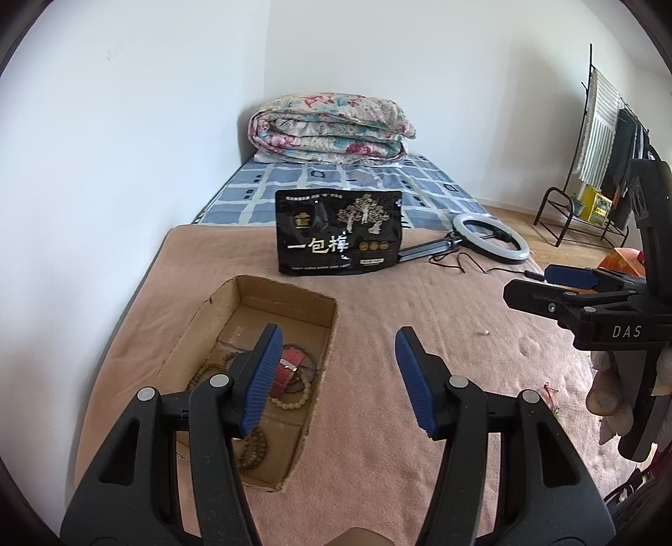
Camera-to-spot at pixel (220, 379) range?
A) 0.12 meters B) 0.08 meters

B) 0.08 meters

I'd like to know the distance between the spot at pixel (502, 148) and the spot at pixel (220, 379).
A) 2.14 meters B) 3.74 meters C) 6.54 meters D) 1.22 meters

A) 2.14 meters

What's the 3D distance the spot at pixel (508, 147) to the spot at pixel (511, 149)?
A) 0.07 meters B) 0.04 meters C) 0.29 meters D) 0.15 meters

B) 0.04 meters

